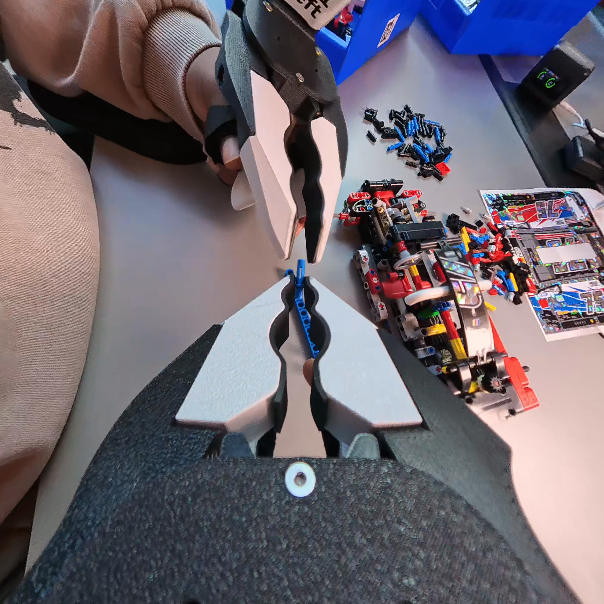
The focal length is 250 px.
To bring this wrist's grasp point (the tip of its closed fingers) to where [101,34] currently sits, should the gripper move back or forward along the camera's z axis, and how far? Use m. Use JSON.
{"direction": "forward", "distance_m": 0.039}

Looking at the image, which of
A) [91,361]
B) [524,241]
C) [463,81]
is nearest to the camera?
[91,361]

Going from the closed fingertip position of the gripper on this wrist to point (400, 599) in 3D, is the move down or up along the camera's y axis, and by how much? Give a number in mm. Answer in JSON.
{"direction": "down", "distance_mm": 58}

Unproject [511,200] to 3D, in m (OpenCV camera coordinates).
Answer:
(0.284, -0.138, 0.344)

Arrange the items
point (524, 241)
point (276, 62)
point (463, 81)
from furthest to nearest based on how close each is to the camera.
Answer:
point (463, 81) > point (524, 241) > point (276, 62)

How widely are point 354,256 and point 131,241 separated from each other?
8.01 inches

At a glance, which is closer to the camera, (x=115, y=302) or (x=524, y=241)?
(x=115, y=302)

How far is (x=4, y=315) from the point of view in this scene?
0.485 ft

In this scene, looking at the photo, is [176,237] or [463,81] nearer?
[176,237]

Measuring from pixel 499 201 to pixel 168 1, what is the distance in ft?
1.318

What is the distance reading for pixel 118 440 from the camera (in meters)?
0.060

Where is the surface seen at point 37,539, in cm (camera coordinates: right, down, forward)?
(-15.4, 13.8, 14.7)

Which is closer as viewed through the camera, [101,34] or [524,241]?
[101,34]

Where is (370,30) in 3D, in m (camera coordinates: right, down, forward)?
(0.084, -0.335, 0.312)

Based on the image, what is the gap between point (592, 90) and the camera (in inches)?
85.95

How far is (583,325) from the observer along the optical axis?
0.296 meters

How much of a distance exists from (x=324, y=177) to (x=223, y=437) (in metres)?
0.153

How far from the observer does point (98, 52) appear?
198mm

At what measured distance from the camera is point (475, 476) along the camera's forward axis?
54 millimetres

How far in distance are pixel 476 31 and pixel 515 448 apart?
61.8cm

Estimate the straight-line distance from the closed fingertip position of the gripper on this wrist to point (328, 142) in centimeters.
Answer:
9.6

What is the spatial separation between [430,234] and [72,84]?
0.336 meters

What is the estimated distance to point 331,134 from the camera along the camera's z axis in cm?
17.3

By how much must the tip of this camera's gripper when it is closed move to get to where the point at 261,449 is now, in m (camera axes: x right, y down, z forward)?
(-0.030, 0.123, 0.035)

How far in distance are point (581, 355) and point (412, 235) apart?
254mm

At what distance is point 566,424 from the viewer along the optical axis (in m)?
0.250

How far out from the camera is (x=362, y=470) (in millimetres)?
51
